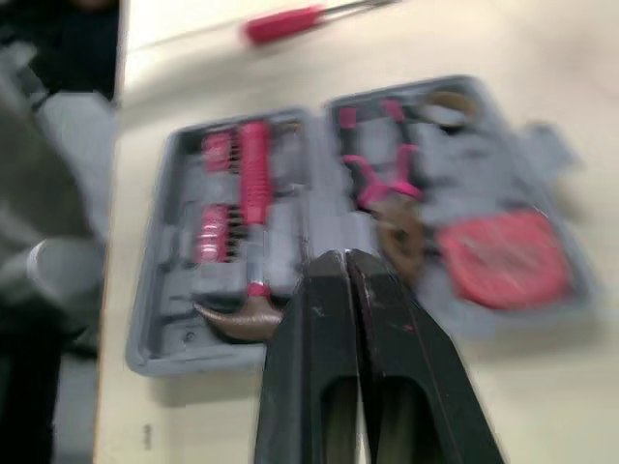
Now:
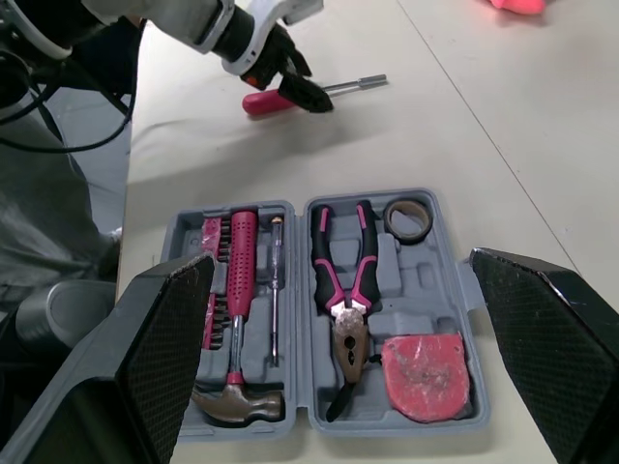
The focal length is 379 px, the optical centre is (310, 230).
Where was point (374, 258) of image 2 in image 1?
[416, 147]
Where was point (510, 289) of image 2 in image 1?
on the gripper
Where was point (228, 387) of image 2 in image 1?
[251, 300]
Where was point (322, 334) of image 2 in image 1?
[364, 232]
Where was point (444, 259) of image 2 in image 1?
[502, 140]
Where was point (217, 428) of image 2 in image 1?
[239, 347]
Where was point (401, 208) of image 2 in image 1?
[438, 99]
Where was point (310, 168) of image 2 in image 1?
[326, 81]
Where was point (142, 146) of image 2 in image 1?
[134, 85]
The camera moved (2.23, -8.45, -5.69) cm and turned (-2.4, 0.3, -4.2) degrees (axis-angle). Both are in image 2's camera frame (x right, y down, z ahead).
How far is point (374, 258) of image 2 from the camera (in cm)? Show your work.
Same point in image 1: (416, 147)
Lens distortion: small
With the camera's turn undone = (416, 147) rotated by (2.4, -0.3, 4.2) degrees = (421, 138)
Shift in y = 138 - 258 = -120 px
Pixels from centre = 138 - 230 = -92 px
Depth = (focal length × move down - pixels from centre × move ahead) / shift = (379 × (-8.45) - (-92) × (-5.69)) / (-120) = (-3202.55 - 523.48) / (-120) = -3726.03 / (-120) = 31.1 cm
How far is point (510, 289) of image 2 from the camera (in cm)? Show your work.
Same point in image 1: it moves with the camera, so can't triangulate
Estimated depth ≈ 8.4 cm
